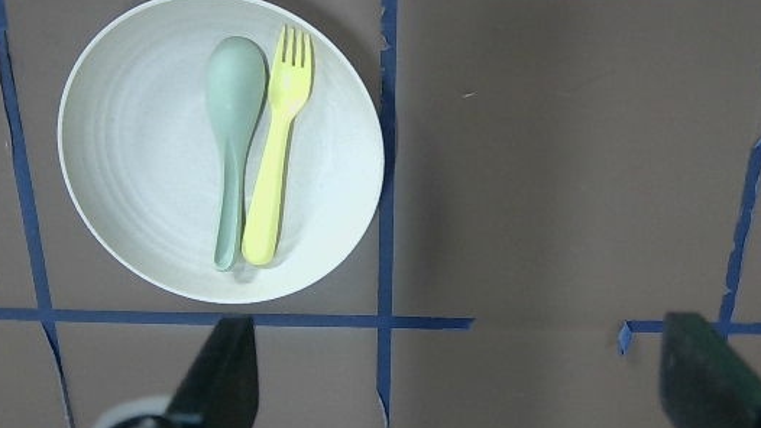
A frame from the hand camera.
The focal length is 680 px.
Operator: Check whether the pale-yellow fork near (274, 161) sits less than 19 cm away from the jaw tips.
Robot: Nope
